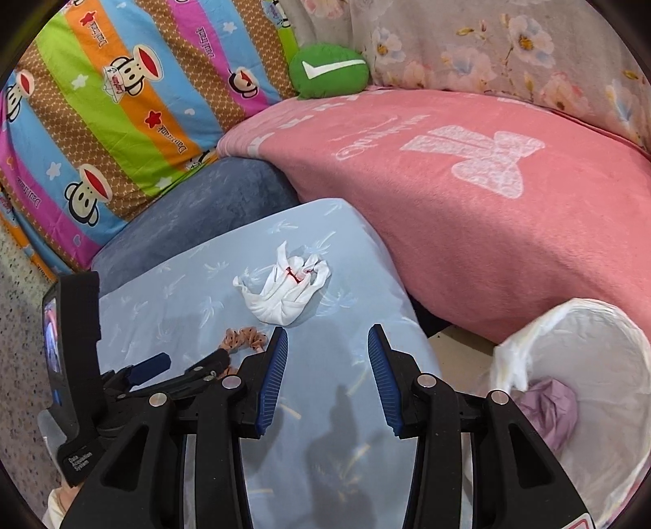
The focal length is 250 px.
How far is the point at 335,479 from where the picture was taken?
5.76 inches

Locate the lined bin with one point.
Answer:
[602, 326]

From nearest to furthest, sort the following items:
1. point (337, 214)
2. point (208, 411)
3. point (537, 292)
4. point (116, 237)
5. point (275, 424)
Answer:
point (208, 411), point (275, 424), point (537, 292), point (337, 214), point (116, 237)

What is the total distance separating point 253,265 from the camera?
34.1cm

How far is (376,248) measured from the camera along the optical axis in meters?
0.312

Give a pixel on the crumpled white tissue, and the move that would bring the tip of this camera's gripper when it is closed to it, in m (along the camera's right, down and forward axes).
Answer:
(287, 295), offset (-0.043, -0.013, 0.131)

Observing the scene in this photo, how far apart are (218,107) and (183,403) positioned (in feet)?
3.398

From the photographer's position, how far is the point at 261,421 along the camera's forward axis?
0.067 metres

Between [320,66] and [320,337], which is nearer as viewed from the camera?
[320,337]

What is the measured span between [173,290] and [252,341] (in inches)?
8.26

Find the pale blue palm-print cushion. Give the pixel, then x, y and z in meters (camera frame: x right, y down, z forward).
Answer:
(195, 285), at (-0.200, 0.018, 0.347)

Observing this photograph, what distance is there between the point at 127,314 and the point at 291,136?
558mm

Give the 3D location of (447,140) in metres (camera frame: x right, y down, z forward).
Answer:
(0.213, -0.234, 0.364)

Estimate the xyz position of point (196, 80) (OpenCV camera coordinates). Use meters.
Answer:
(-0.480, -0.706, 0.624)

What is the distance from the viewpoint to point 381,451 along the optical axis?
6.10 inches

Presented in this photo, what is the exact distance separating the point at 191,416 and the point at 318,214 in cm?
35.0

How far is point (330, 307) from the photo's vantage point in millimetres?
262

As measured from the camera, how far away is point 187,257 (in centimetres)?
40.9

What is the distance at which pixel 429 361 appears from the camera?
0.199 m
